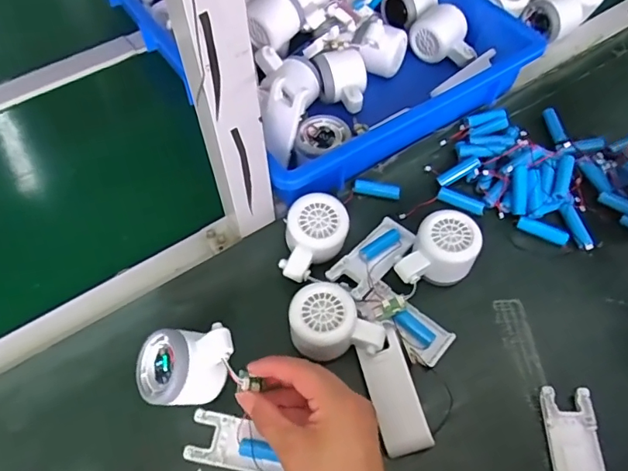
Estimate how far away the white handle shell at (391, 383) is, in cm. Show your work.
Opposite edges: (384, 325), (426, 449)
Actual size ≈ 11.0 cm
Size in pixels = √((426 − 384)² + (449 − 325)²) = 131 px
Focal length ≈ 500 px
Distance from the camera = focal length × actual size / size in pixels = 500 × 11.0 / 131 = 42.0 cm
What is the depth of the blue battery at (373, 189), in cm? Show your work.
Opposite edges: (353, 185), (400, 193)
Actual size ≈ 5.0 cm
Size in pixels = √((400 − 353)² + (193 − 185)²) = 48 px
Distance from the camera = focal length × actual size / size in pixels = 500 × 5.0 / 48 = 52.1 cm
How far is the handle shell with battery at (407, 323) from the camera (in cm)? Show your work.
Opposite edges: (364, 298), (443, 355)
Actual size ≈ 8.7 cm
Size in pixels = √((443 − 364)² + (355 − 298)²) = 97 px
Distance from the camera = focal length × actual size / size in pixels = 500 × 8.7 / 97 = 44.8 cm
